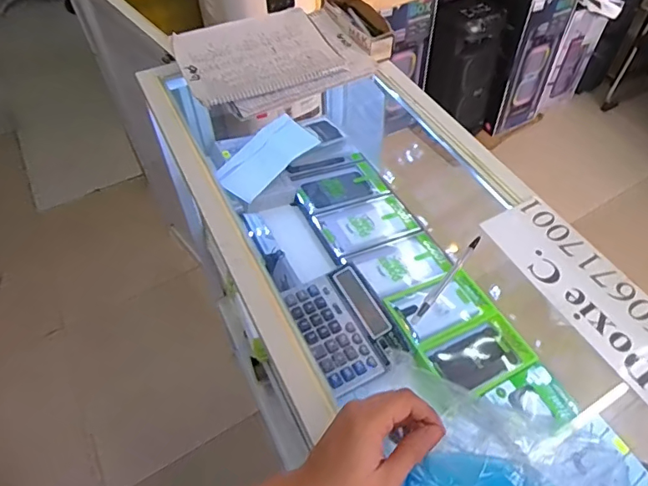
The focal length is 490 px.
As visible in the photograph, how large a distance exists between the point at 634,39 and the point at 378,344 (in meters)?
2.30

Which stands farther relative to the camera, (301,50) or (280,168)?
(280,168)

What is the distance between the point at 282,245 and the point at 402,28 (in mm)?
1310

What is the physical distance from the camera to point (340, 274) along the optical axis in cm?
83.0

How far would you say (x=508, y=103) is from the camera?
2118 mm

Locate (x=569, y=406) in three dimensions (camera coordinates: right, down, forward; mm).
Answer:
(366, 239, 734)

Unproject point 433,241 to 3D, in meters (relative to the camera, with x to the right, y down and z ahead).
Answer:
(0.215, -0.005, 0.944)

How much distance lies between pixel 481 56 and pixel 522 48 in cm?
17.2

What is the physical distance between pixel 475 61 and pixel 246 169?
1400mm

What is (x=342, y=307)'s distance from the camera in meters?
0.80

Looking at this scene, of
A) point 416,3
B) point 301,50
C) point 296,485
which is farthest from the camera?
point 416,3

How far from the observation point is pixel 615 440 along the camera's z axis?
2.261 ft

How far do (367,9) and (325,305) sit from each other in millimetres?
548

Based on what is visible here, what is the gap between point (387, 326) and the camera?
30.28 inches

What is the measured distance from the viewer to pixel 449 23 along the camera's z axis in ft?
6.40

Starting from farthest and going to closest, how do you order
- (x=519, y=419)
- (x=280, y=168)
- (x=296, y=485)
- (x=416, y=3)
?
1. (x=416, y=3)
2. (x=280, y=168)
3. (x=519, y=419)
4. (x=296, y=485)

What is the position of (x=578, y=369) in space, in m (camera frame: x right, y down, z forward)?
(0.396, 0.193, 0.761)

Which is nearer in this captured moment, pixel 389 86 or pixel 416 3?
pixel 389 86

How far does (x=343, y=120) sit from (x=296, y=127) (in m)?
0.14

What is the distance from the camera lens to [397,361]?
0.74 meters

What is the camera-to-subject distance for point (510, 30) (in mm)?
1845

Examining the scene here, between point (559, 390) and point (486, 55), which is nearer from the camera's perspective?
point (559, 390)

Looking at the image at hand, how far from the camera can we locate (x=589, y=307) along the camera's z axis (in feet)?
1.77
